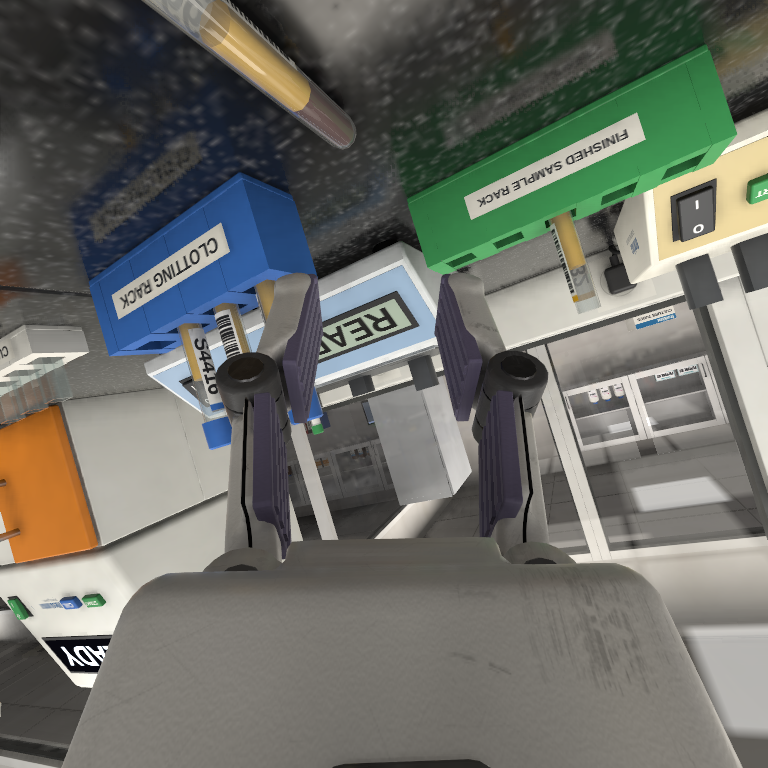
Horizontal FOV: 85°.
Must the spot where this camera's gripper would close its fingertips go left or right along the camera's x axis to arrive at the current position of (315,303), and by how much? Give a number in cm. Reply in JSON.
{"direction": "left", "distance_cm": 2.0}

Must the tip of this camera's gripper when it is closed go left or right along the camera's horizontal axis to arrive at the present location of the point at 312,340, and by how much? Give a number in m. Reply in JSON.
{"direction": "left", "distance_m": 0.020}

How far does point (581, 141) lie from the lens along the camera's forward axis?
21.7 cm

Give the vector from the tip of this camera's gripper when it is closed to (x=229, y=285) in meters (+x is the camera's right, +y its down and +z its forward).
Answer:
(-0.070, -0.028, 0.058)

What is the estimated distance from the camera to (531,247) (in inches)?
18.97

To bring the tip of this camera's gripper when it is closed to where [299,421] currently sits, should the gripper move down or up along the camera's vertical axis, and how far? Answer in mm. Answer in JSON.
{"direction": "down", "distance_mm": 28}

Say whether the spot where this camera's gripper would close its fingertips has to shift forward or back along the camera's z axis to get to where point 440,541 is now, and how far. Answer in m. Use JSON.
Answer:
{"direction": "back", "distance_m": 0.072}

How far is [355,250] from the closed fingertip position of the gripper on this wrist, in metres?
0.20

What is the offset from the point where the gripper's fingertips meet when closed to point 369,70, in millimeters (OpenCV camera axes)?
(-4, -94, 14)

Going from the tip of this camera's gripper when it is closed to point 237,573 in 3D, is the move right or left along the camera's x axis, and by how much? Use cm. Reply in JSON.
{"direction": "left", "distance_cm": 1.8}

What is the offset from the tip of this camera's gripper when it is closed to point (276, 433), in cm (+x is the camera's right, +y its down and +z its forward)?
(-2.3, 2.9, -4.2)

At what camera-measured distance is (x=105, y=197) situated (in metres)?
0.17

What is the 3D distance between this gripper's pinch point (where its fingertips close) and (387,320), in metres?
0.21

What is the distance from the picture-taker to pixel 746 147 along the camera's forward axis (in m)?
0.28

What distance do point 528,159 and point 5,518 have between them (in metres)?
0.77

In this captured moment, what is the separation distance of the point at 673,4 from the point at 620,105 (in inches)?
1.87

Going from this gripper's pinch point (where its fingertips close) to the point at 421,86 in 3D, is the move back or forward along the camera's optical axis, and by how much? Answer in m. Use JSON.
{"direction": "forward", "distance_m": 0.030}

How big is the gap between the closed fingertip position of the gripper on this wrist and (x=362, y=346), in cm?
23.7

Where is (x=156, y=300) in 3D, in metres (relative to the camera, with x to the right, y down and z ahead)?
(-0.117, -0.043, 0.216)

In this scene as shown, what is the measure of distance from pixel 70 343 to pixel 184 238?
0.16m
